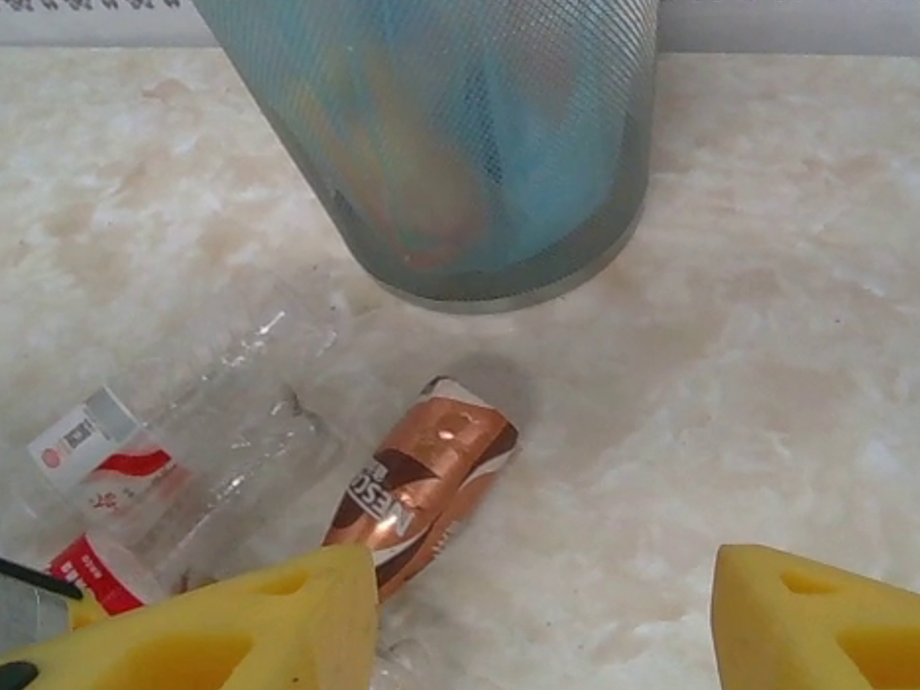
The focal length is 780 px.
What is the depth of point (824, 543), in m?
0.383
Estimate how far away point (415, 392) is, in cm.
45.9
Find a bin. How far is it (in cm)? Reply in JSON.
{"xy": [425, 46], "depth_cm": 30.5}
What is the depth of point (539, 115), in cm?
35.5
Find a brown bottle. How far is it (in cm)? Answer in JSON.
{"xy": [419, 488], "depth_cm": 36.4}
